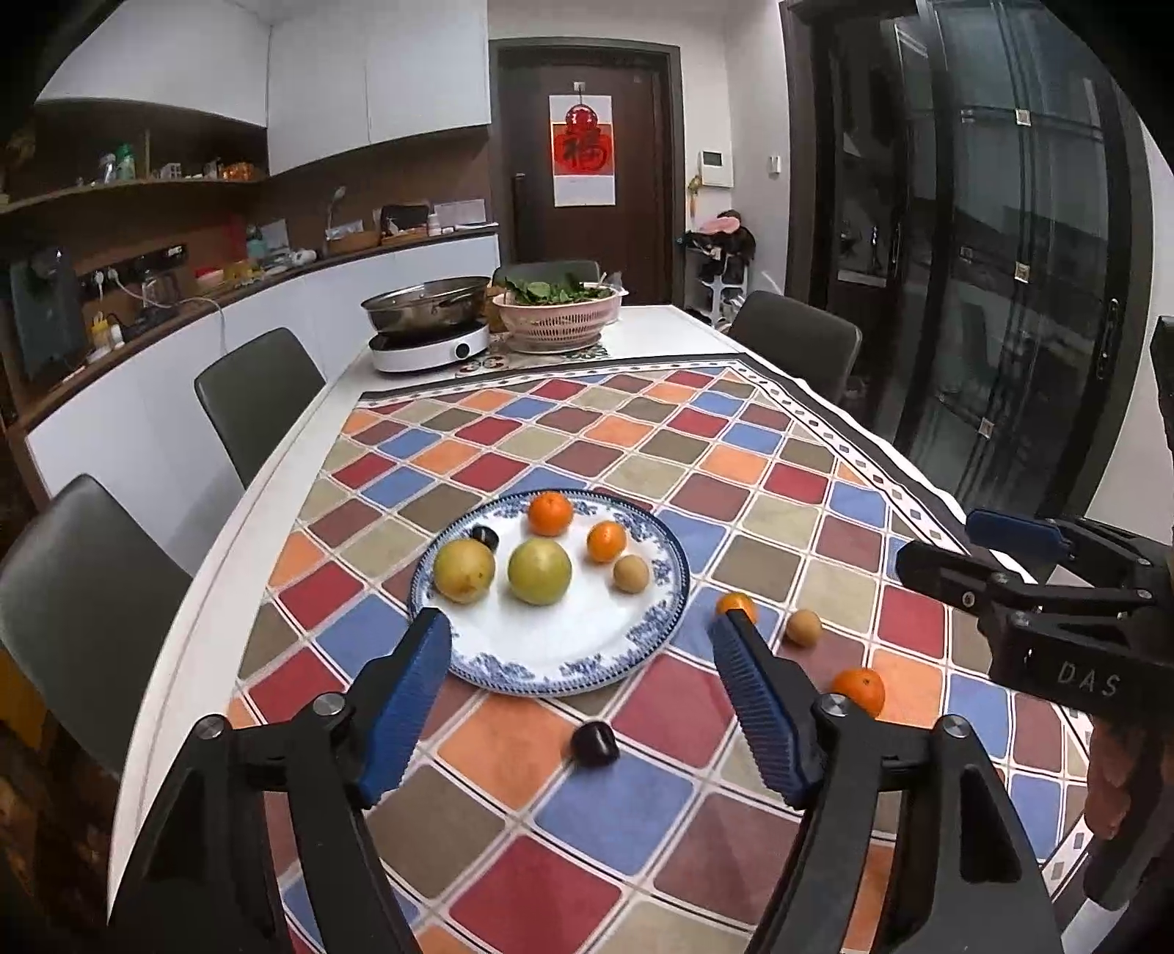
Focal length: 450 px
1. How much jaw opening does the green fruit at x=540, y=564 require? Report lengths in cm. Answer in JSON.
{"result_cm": 4.6}
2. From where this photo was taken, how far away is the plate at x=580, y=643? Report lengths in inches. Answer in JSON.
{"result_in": 11.8}
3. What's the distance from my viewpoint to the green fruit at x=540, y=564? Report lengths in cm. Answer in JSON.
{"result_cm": 31.7}
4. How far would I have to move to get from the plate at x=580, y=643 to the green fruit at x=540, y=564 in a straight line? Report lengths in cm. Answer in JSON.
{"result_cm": 6.3}
